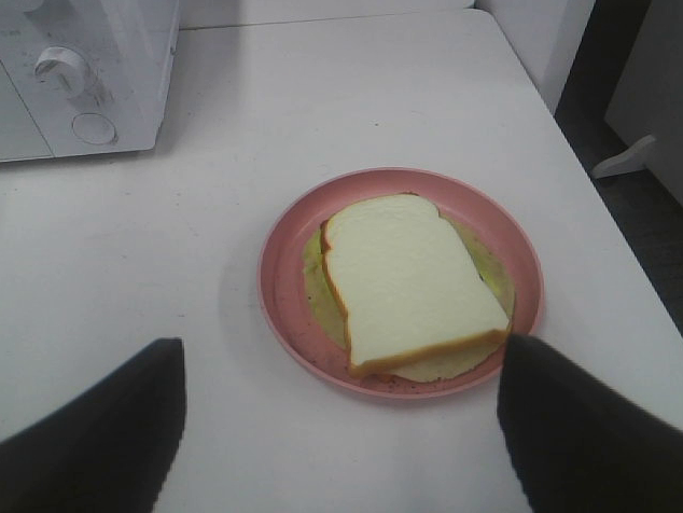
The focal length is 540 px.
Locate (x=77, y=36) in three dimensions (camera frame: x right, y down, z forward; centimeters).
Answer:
(-20.4, -17.0, 41.2)

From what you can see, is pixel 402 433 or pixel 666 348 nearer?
pixel 402 433

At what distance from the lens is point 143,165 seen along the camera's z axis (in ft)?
1.704

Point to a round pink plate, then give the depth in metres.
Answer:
(287, 305), 0.409 metres

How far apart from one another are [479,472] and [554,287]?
0.527 ft

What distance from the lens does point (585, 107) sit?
154.8 cm

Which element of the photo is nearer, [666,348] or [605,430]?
[605,430]

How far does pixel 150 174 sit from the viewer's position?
1.679ft

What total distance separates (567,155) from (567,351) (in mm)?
217

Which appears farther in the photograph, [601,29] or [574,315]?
[601,29]

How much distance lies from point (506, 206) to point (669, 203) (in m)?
1.090

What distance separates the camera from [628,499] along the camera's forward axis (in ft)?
0.245

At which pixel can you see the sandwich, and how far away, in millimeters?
(413, 280), 372 millimeters

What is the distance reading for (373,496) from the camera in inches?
13.14

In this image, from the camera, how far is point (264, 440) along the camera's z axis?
1.169ft

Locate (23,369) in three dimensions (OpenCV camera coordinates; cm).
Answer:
(-22.7, 8.0, 39.1)

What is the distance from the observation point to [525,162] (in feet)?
1.686

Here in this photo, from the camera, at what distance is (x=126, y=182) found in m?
0.505

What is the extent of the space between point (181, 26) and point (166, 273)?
388 millimetres
